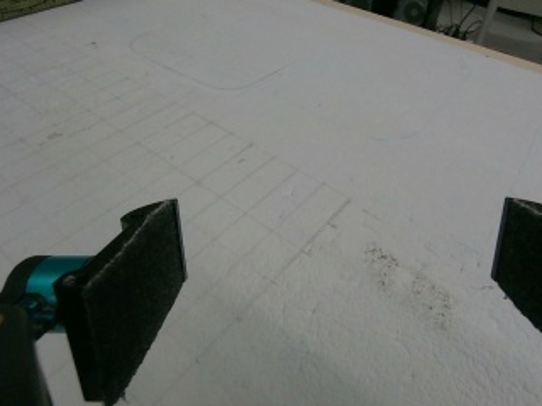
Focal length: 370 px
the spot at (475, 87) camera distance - 308 millimeters
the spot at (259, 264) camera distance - 184 millimeters
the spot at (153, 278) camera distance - 83 millimeters
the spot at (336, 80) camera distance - 311 millimeters
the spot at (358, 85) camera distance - 307 millimeters
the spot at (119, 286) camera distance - 70 millimeters
